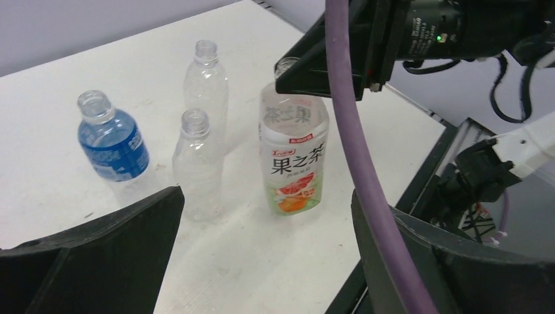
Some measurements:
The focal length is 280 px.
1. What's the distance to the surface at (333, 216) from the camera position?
Around 50.0cm
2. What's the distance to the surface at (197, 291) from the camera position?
Around 38.7cm
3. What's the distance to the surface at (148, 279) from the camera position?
Around 11.2cm
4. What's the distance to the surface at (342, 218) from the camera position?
Around 50.1cm
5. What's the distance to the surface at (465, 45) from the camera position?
Around 24.4cm
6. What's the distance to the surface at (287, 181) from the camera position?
Around 34.0cm
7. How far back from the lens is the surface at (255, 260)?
Around 42.8cm
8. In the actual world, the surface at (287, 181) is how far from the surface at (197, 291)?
Around 20.2cm
